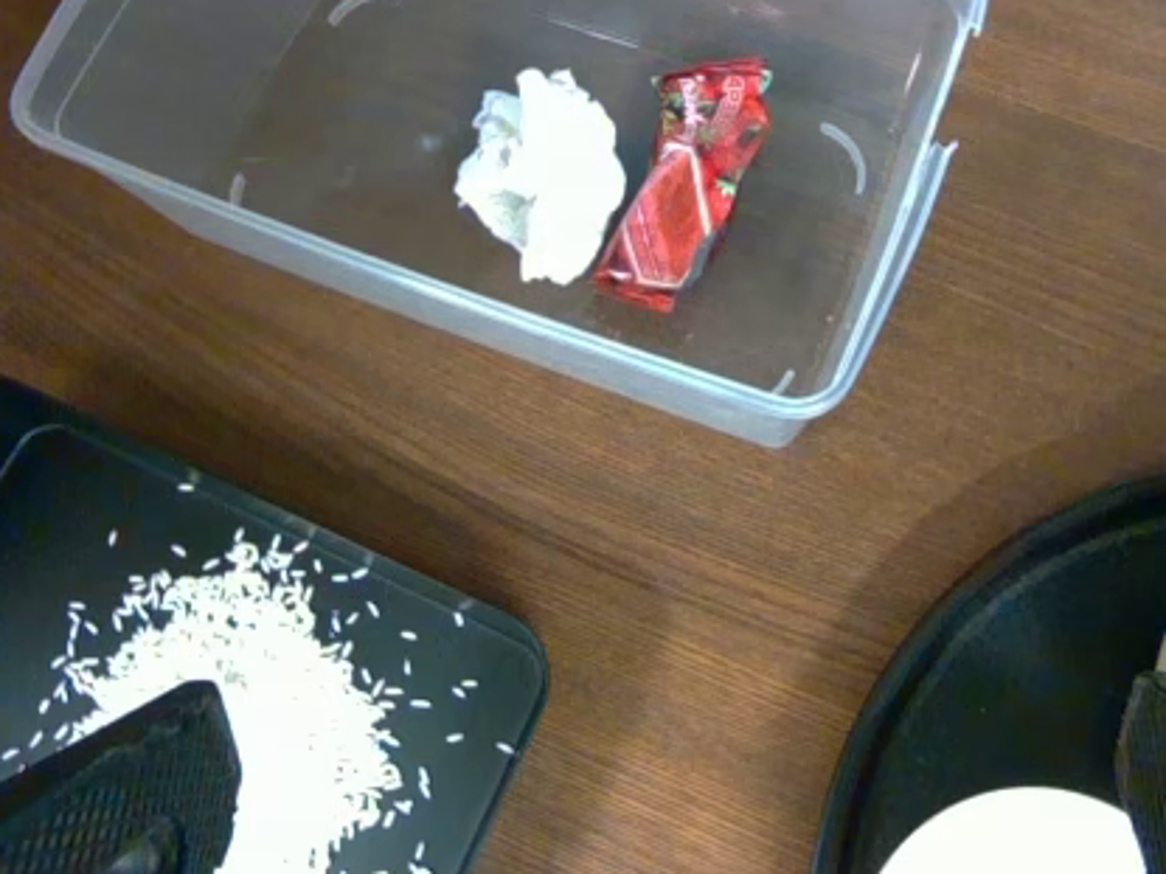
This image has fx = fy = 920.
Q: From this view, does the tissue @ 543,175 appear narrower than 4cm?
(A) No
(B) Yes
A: (A) No
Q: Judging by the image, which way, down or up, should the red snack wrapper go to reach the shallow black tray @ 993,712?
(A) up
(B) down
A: (B) down
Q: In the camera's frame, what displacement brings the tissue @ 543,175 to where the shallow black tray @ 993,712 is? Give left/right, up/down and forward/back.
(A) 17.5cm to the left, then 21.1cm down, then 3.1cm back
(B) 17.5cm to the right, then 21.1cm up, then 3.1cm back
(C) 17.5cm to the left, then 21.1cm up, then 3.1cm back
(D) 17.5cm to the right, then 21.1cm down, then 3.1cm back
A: (D) 17.5cm to the right, then 21.1cm down, then 3.1cm back
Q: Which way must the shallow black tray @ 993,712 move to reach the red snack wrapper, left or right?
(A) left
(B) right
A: (A) left
